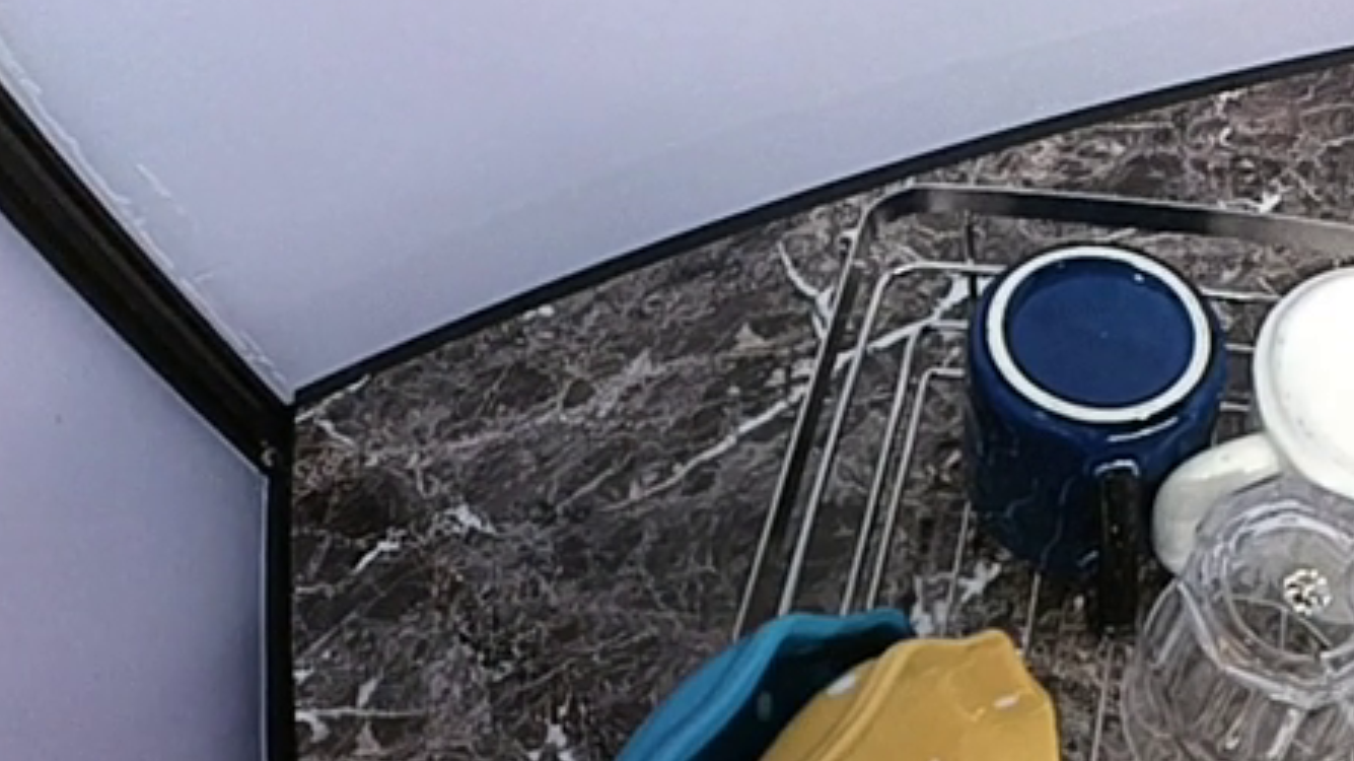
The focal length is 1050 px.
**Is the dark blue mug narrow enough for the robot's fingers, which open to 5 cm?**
no

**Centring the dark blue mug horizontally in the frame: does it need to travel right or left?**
left

